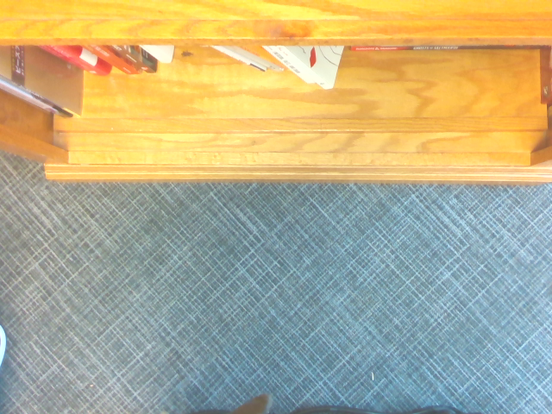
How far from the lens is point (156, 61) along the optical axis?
771mm

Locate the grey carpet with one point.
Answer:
[276, 294]
